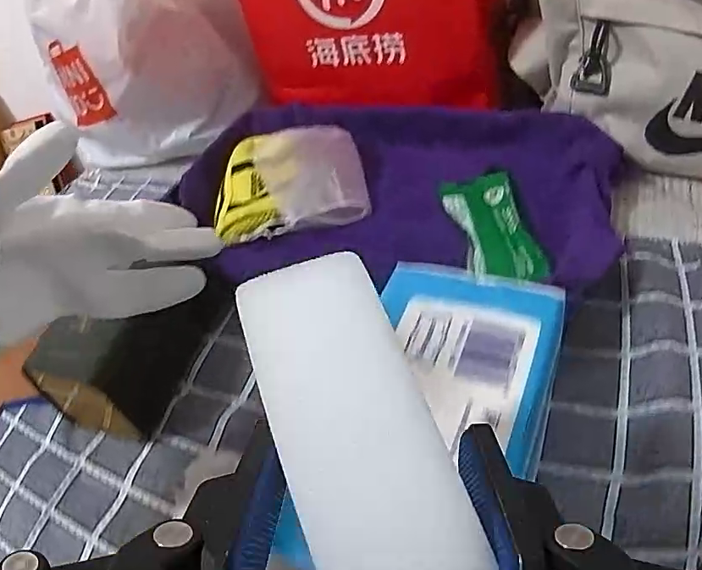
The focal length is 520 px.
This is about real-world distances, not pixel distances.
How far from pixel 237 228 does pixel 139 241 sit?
170 mm

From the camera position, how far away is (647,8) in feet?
0.991

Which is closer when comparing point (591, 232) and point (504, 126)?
point (591, 232)

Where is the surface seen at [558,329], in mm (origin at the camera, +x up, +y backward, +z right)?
(-20, -222, 94)

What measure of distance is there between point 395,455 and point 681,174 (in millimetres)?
399

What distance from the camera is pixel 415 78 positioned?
1.399ft

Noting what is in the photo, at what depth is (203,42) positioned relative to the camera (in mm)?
470

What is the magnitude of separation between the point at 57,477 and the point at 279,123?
0.365m

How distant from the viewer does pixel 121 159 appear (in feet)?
1.798

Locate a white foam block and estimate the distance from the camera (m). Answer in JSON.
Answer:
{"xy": [364, 448], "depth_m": 0.089}

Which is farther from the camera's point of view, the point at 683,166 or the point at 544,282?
the point at 683,166

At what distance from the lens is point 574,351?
274 mm

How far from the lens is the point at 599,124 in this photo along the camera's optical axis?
0.367 meters

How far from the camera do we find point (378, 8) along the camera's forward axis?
39.0 centimetres

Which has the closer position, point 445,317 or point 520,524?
point 520,524

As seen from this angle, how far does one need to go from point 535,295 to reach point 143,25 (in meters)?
0.419

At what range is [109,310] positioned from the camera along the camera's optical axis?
22.0 centimetres

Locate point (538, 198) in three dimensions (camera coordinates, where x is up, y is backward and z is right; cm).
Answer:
(6.4, -36.0, 13.6)
